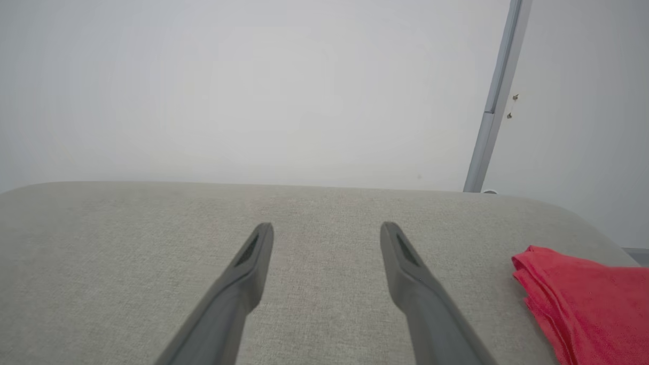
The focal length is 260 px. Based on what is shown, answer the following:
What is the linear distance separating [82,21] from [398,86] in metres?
0.597

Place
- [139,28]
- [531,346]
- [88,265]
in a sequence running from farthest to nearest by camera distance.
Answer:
[139,28] → [88,265] → [531,346]

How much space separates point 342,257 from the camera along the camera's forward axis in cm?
27.7

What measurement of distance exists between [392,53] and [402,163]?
0.227m

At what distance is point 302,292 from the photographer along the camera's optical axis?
23.9 centimetres

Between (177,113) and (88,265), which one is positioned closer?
(88,265)

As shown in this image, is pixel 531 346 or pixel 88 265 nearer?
pixel 531 346

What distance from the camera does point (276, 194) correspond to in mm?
405

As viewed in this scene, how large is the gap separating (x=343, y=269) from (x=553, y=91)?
0.546 meters

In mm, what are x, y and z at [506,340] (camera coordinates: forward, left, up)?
(199, -140, -122)

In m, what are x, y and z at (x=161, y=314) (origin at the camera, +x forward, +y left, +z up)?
(0.221, 0.141, -0.114)

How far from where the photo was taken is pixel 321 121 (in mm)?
548

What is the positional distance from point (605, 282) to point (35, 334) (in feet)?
1.556

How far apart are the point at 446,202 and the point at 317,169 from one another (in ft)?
0.966

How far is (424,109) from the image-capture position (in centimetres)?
53.6

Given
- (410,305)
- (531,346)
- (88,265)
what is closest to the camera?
(410,305)

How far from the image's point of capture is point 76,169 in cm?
59.4

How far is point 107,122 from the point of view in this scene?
53.9 cm

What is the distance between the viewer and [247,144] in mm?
566

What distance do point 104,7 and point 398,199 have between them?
60.7 centimetres

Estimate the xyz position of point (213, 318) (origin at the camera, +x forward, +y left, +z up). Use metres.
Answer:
(0.068, 0.029, -0.036)

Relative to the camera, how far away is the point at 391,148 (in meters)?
0.577

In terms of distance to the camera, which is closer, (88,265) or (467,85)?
(88,265)
